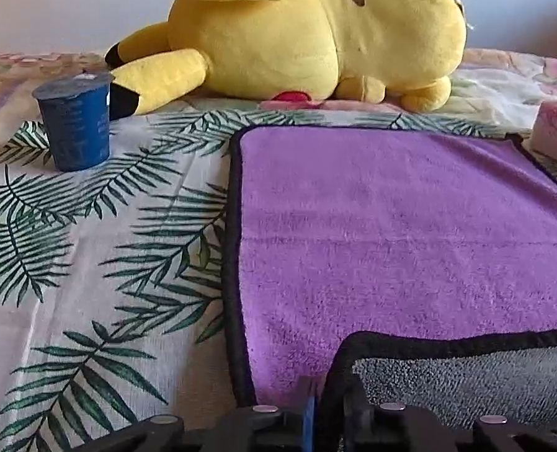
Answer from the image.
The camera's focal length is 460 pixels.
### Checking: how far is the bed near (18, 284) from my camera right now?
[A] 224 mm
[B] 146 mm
A

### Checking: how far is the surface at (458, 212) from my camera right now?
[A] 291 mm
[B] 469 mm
A

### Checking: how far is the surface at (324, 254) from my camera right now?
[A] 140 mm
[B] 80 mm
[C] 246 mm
C

